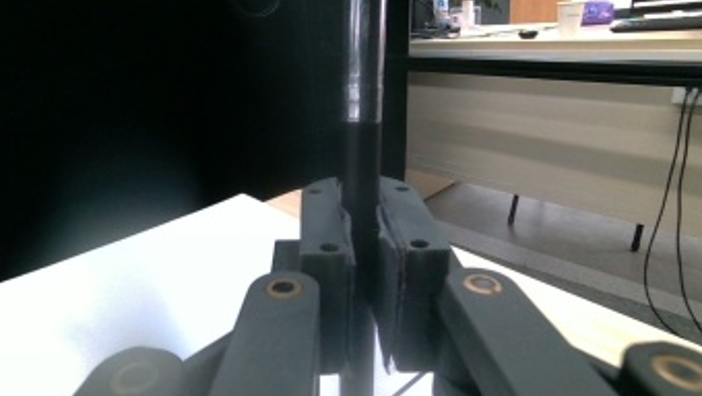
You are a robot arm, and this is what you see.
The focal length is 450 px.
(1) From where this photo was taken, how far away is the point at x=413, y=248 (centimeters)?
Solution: 7.7 centimeters
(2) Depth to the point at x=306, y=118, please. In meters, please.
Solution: 1.423 meters
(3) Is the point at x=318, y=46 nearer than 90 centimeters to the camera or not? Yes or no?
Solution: no
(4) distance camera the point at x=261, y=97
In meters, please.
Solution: 1.329 meters
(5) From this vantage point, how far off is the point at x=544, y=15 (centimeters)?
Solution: 341.4 centimeters
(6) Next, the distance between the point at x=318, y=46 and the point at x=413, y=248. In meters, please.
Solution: 1.362 meters
